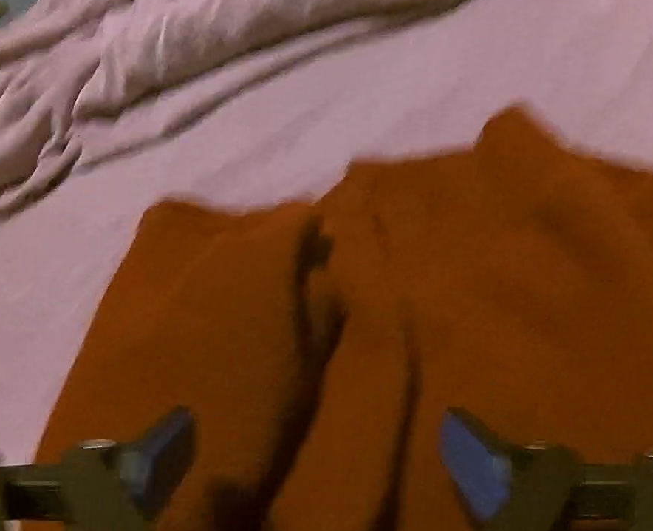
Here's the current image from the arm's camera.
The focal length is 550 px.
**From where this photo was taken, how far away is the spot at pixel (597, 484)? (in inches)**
3.1in

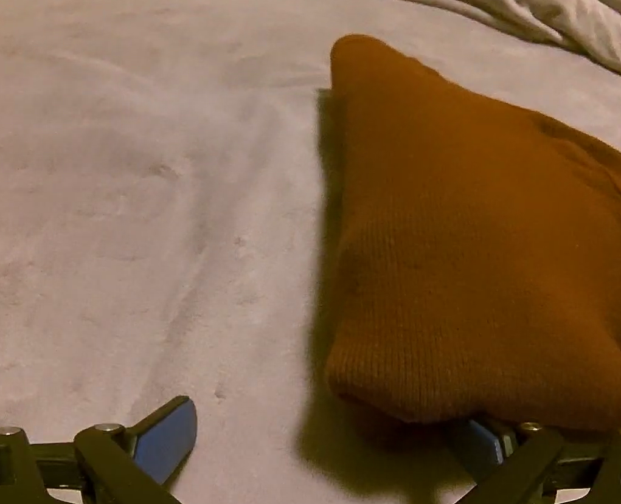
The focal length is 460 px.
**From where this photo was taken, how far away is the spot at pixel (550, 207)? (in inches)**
7.7in

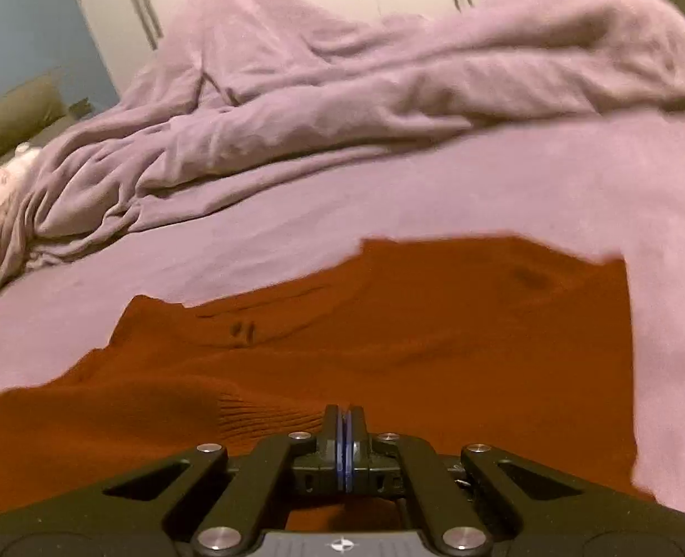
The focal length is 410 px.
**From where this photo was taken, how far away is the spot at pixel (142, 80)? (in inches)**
33.6in

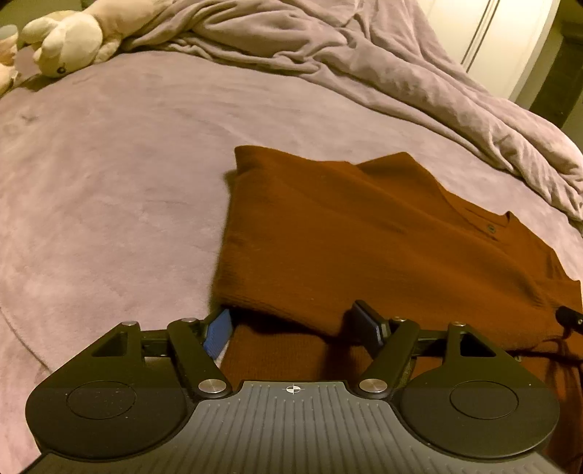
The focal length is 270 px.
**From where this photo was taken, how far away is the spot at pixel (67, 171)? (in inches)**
7.9in

